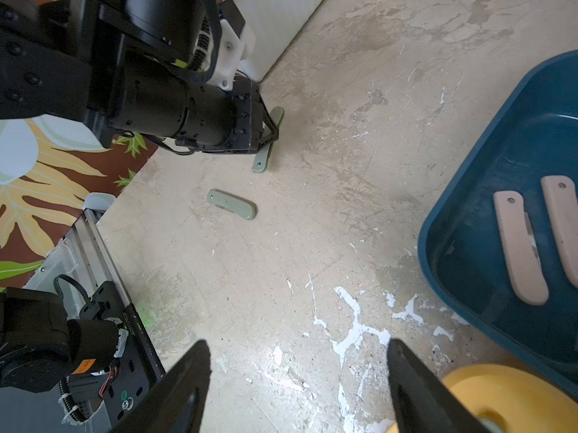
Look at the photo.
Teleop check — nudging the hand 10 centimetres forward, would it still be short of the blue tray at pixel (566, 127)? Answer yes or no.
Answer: yes
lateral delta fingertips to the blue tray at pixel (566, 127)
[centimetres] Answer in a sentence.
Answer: Relative to the jaws, the side-to-side position of the blue tray at pixel (566, 127) is 27.1 centimetres right.
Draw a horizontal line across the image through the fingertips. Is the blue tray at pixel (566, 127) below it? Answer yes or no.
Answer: No.
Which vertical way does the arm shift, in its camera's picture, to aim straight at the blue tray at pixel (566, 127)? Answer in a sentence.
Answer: To point straight at the blue tray at pixel (566, 127), the robot's hand shifts in its camera picture up.
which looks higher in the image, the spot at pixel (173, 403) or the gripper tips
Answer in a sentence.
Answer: The gripper tips are higher in the image.
